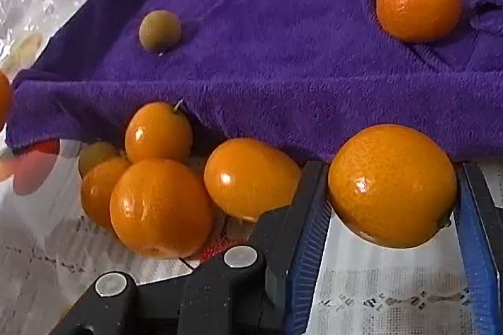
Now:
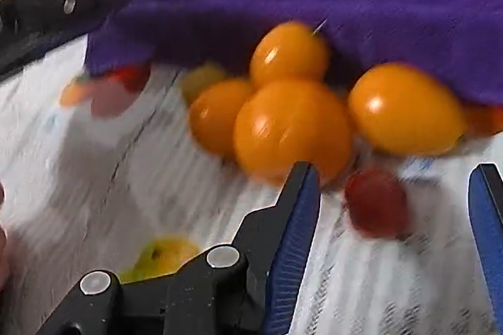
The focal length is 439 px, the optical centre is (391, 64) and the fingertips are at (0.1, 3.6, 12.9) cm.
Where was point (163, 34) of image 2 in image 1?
[63, 111]
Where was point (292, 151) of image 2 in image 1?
[152, 228]
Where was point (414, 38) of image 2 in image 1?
[258, 110]
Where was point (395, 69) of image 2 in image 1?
[239, 144]
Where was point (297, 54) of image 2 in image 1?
[159, 133]
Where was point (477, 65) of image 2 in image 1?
[319, 131]
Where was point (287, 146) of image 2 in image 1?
[148, 223]
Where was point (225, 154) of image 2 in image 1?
[113, 227]
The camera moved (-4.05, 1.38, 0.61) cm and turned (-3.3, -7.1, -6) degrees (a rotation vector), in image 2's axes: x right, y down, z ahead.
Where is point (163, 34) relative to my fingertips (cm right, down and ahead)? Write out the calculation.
Same point in image 1: (63, 111)
Lens distortion: too large to triangulate
Depth by eye ≈ 22.4 cm
Right of the camera ≈ -12.9 cm
Down from the camera ≈ -1.7 cm
Offset = (right, down, depth) - fingertips = (-12.9, -1.7, 22.4) - (0.1, 3.6, 12.9) = (-13.0, -5.3, 9.5) cm
Between the fingers? no
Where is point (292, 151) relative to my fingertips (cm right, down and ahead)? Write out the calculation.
Same point in image 1: (152, 228)
Lens distortion: too large to triangulate
Depth by eye ≈ 13.9 cm
Right of the camera ≈ -3.2 cm
Down from the camera ≈ 2.9 cm
Offset = (right, down, depth) - fingertips = (-3.2, 2.9, 13.9) - (0.1, 3.6, 12.9) = (-3.3, -0.7, 1.0) cm
Between the fingers? maybe
